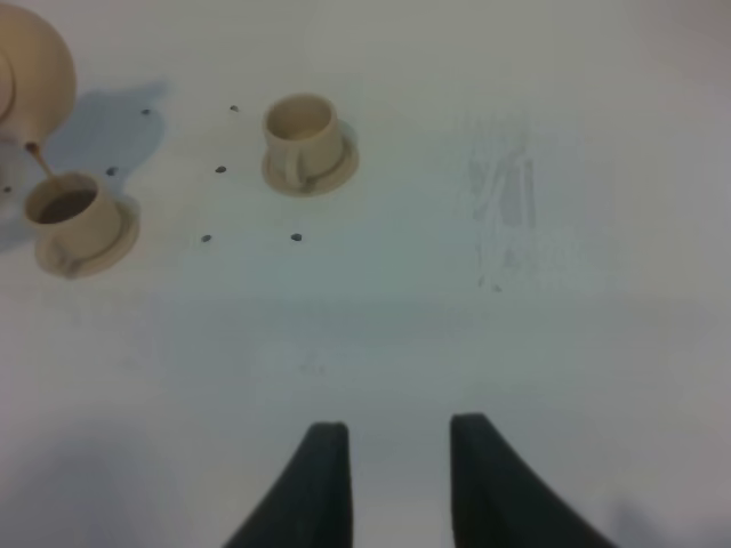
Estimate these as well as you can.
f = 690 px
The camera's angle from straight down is 39 deg.
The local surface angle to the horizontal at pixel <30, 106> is 79 deg.
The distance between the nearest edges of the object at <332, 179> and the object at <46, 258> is 9.4 cm.
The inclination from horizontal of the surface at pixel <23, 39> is 54 deg.
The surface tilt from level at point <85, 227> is 88 deg.
